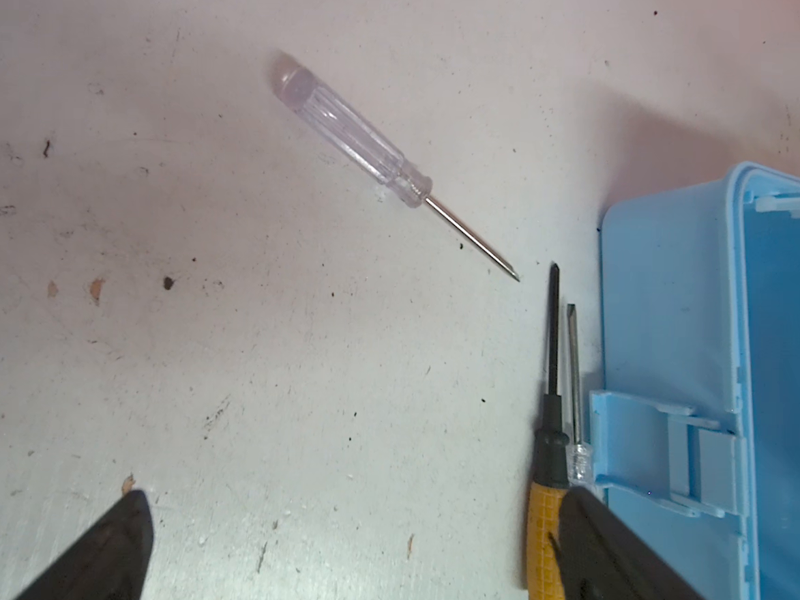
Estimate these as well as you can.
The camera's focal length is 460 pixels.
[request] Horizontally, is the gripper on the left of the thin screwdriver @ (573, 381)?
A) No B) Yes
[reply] B
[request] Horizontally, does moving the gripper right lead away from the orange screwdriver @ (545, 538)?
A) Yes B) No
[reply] B
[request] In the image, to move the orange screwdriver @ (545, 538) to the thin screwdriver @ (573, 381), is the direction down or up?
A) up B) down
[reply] A
